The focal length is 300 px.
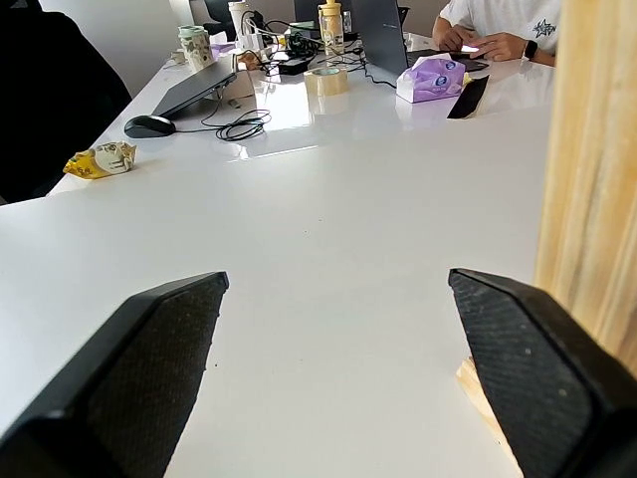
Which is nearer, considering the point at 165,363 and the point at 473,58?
the point at 165,363

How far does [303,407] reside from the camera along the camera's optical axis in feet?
0.708

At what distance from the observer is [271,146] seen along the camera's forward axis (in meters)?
0.593

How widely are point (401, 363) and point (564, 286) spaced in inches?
5.65

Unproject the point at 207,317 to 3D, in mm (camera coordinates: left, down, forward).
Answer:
(35, 17, 88)

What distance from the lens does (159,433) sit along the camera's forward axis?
6.4 centimetres

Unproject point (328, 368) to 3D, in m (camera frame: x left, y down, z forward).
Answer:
(-0.001, 0.086, 0.237)

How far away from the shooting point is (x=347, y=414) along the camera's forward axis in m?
0.210

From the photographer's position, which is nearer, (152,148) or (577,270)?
(577,270)

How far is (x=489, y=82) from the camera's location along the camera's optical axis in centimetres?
74.5

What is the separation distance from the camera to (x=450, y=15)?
40.43 inches

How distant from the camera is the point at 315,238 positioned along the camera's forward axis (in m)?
0.363

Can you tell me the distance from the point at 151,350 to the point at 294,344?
20.1 centimetres

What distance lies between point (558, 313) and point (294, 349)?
214 millimetres

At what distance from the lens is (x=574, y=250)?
106mm

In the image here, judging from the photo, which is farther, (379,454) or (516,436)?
(379,454)

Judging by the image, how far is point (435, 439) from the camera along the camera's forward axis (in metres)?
0.194

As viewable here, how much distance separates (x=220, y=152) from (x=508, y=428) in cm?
63.3

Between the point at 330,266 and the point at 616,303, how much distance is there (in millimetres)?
243

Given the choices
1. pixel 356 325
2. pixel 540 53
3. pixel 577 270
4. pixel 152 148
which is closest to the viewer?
pixel 577 270

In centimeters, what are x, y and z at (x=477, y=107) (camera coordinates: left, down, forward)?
(-30.8, -31.4, 62.6)

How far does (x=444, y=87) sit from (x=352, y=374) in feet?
2.217

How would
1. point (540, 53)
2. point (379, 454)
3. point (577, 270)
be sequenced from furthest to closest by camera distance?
point (540, 53) → point (379, 454) → point (577, 270)
